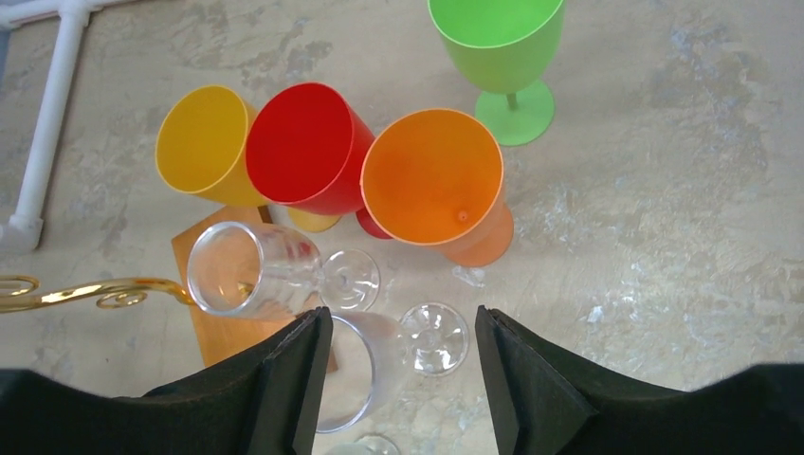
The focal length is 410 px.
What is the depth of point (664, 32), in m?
0.37
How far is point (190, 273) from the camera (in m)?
0.26
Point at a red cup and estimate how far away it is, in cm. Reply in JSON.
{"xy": [311, 139], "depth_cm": 29.6}
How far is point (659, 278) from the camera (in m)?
0.34
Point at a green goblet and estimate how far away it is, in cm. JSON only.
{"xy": [515, 21], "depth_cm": 28.2}
